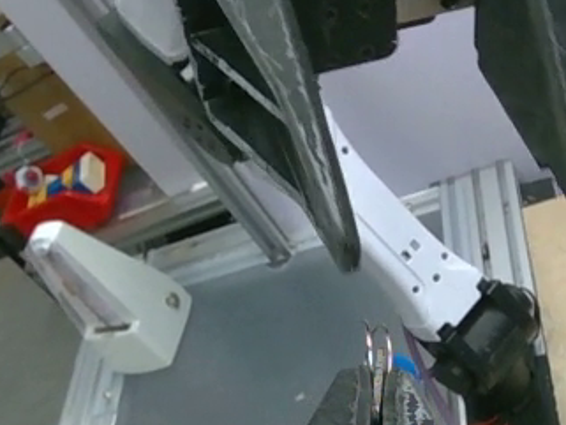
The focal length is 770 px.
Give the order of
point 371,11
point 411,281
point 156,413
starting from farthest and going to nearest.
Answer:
point 156,413 → point 411,281 → point 371,11

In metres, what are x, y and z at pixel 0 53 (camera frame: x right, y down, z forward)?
(-0.374, -0.210, 1.114)

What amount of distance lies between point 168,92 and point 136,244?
27.29 inches

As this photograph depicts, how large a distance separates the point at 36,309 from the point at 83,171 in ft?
4.96

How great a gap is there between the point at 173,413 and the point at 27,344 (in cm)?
181.5

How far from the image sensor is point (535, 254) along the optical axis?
2.516 feet

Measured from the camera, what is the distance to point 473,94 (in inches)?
32.17

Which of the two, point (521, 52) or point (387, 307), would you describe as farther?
point (387, 307)

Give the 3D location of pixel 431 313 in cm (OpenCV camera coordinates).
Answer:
(11.1, 7.5, 56.3)

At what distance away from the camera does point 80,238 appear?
33.57 inches

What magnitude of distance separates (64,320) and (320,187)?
2.47m

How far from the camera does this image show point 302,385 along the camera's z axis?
2.627ft

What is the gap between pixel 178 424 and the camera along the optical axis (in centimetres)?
85.3

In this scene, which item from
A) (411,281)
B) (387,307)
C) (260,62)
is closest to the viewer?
(260,62)

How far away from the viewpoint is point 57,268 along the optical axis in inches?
33.38

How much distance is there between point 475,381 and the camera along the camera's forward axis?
579 millimetres

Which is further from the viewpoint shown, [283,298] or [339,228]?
[283,298]

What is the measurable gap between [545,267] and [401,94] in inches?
9.47

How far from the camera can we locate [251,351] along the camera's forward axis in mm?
871

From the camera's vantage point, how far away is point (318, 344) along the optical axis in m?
0.82

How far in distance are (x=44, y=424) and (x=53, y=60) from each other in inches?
57.69

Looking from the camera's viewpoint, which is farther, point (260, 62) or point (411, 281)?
point (411, 281)

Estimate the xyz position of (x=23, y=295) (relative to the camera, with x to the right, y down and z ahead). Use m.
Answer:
(-0.877, 0.291, 2.741)
